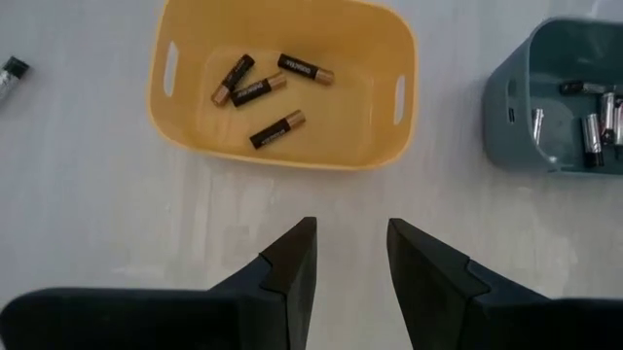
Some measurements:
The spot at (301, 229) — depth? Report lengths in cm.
Roughly 9.4 cm from the viewpoint.
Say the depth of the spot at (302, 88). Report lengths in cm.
Somewhere near 24.2 cm.
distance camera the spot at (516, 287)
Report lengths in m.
That's 0.062 m.
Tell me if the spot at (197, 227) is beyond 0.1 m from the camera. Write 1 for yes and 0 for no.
1
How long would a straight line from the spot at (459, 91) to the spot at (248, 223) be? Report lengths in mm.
Roughly 200 mm in a straight line.
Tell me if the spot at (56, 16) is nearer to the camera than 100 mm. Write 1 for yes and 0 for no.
0
